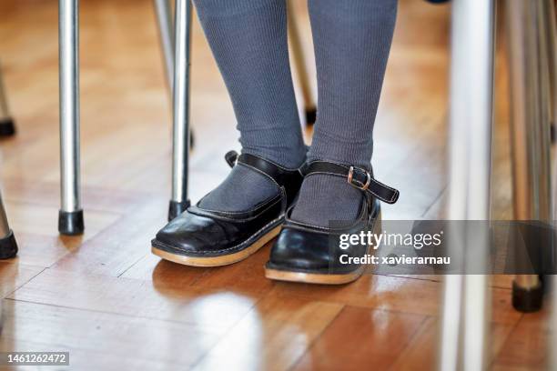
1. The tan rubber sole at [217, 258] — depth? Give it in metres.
Estimated at 1.56 metres.
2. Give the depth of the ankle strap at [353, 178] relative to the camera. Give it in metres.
I'd estimate 1.54 metres.
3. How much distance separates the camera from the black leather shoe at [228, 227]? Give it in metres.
I'd say 1.58 metres.
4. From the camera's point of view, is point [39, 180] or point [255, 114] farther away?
Point [39, 180] is further away.
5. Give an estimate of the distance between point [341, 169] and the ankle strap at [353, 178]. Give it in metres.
Around 0.02 metres.
